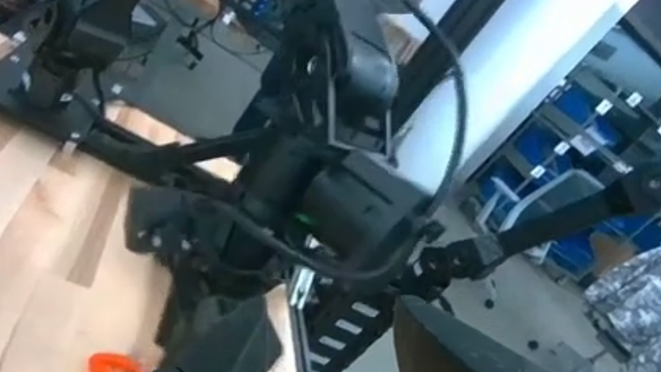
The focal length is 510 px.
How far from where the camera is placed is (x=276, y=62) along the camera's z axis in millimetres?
348

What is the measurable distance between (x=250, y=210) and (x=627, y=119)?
508.7cm

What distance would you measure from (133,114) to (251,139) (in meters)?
0.240

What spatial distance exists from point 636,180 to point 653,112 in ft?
15.957

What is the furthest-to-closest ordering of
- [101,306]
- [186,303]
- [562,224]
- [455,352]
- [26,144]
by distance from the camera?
[562,224] → [26,144] → [101,306] → [186,303] → [455,352]

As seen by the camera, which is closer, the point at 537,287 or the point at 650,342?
the point at 650,342

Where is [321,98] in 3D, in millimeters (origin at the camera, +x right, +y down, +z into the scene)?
(-7, -53, 317)

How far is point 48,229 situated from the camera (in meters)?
0.470

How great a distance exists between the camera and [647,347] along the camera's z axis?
3053 mm

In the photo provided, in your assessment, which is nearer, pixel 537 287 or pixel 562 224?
pixel 562 224

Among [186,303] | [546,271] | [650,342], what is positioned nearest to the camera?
[186,303]

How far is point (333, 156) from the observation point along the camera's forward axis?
0.325 meters

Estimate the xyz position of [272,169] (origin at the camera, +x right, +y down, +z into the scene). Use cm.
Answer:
(-3.9, -1.1, 33.9)

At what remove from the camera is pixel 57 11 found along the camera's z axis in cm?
52.3

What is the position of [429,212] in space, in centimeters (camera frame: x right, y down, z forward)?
(5.9, 1.6, 31.1)

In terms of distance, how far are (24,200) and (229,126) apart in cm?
277.7

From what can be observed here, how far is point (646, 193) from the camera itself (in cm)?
64.8

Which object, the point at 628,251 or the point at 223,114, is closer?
the point at 223,114

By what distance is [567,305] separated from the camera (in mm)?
4546

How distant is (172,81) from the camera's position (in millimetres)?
3246

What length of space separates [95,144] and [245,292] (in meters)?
0.366

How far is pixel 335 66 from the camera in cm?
31.7

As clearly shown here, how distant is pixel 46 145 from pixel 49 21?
0.452ft
